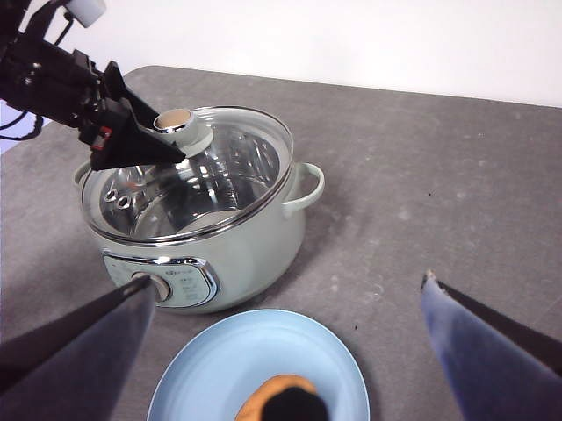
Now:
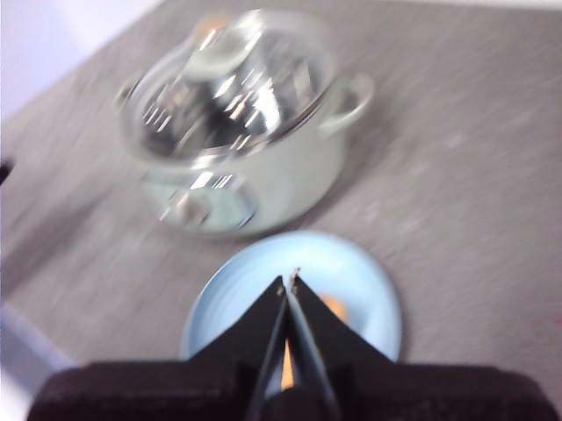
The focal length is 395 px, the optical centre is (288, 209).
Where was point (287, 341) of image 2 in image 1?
on the gripper
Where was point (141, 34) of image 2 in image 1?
hidden
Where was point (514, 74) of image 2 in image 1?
[449, 154]
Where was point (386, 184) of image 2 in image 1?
[345, 256]
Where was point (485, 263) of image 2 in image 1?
hidden
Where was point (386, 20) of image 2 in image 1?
[334, 106]
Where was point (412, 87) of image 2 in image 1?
[361, 165]
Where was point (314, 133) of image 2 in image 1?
[277, 210]
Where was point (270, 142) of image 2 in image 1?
[232, 223]
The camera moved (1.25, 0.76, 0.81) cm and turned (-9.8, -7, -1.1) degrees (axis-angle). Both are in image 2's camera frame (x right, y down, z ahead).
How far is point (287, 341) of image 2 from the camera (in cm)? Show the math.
Match in image 1: it moves with the camera, so can't triangulate
Estimated depth ≈ 12.3 cm
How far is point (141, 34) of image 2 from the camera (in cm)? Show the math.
Match in image 1: hidden, so can't triangulate
Estimated depth ≈ 86.4 cm
